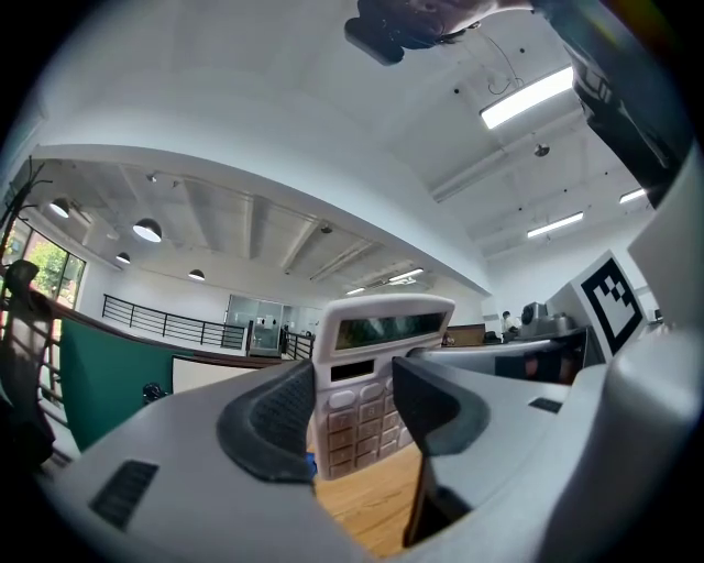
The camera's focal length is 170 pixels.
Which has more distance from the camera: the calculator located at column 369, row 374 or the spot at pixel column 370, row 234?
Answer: The spot at pixel column 370, row 234.
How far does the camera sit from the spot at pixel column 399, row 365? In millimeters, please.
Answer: 84mm.
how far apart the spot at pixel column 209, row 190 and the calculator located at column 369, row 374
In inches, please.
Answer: 162.2in.
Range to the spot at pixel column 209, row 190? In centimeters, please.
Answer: 246.3cm.
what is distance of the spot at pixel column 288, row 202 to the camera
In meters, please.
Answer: 1.167m.
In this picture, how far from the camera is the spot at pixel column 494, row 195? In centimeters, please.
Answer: 216.0cm.
